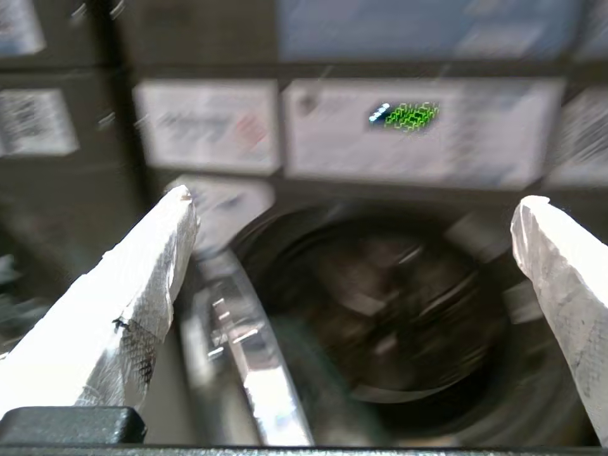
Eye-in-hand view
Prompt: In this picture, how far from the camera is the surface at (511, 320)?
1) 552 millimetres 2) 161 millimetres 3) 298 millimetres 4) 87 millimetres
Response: 1

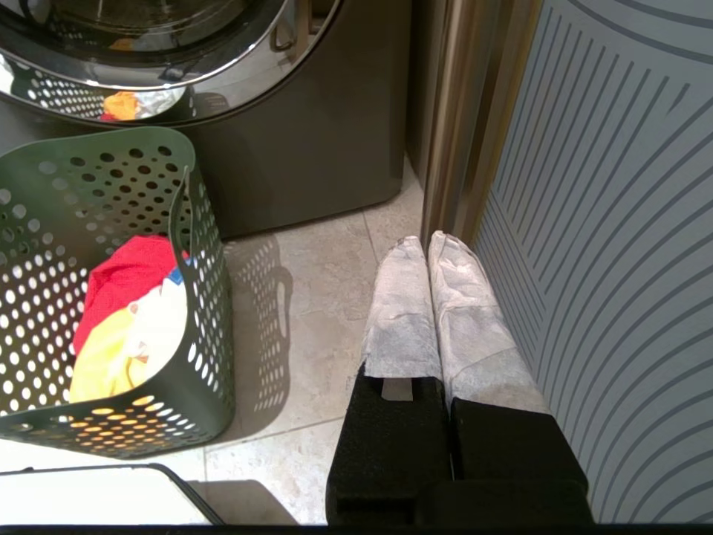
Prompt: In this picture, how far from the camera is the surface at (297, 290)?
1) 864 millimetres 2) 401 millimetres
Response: 1

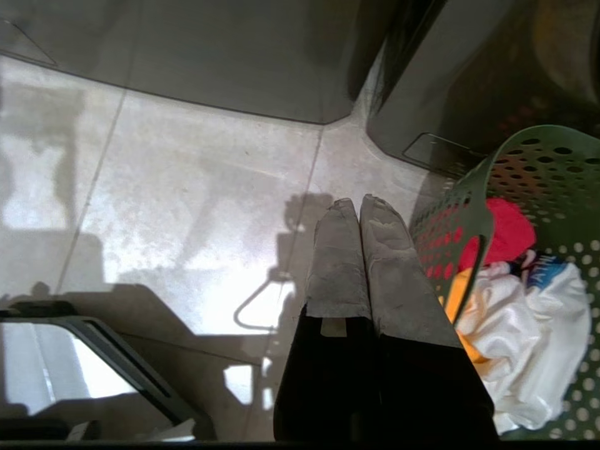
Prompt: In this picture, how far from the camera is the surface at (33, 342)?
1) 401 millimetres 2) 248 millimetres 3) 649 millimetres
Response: 1

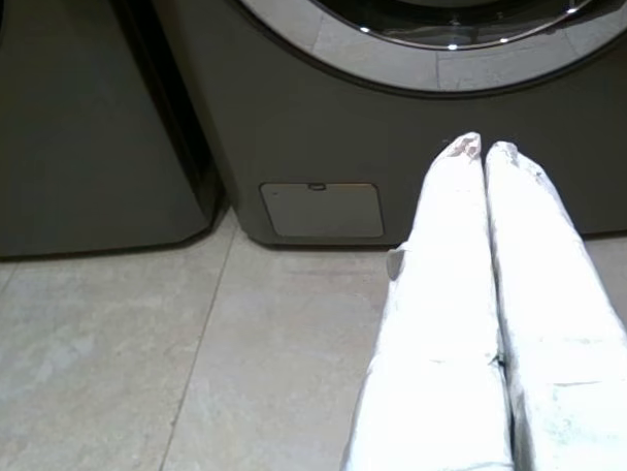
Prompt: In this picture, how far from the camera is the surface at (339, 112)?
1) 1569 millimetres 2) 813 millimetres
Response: 2

